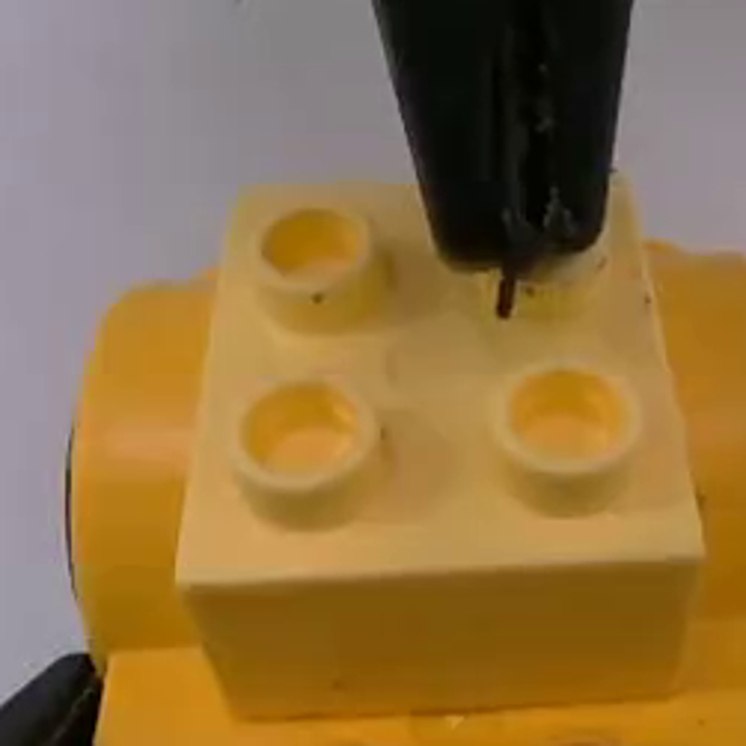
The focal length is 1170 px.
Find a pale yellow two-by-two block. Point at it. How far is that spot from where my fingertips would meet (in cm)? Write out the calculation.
Where the fingertips would meet: at (487, 720), depth ≈ 9.5 cm
Pale yellow two-by-two block: at (438, 604), depth ≈ 7.6 cm
Ahead = object depth − fingertip depth = 7.6 − 9.5 = -1.9 cm
Right of the fingertips ≈ -0.3 cm
Down from the fingertips ≈ -1.5 cm
Distance = √(ahead² + right² + down²) = √((-1.9)² + (-0.3)² + (-1.5)²) = 2.4 cm
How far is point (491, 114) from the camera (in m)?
0.070
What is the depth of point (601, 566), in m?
0.074
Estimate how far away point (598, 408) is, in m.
0.079
